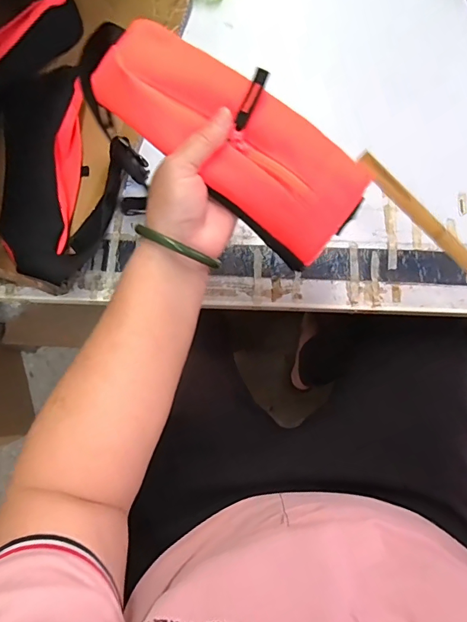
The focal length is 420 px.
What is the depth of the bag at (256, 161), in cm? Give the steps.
Edge pixels: (119, 37), (341, 229)
Physical size ≈ 22.7 cm
Size in the image = sqrt((341 - 119)^2 + (229 - 37)^2) = 294 px
Depth = focal length * physical size / size in the image = 420 * 22.7 / 294 = 32.4 cm
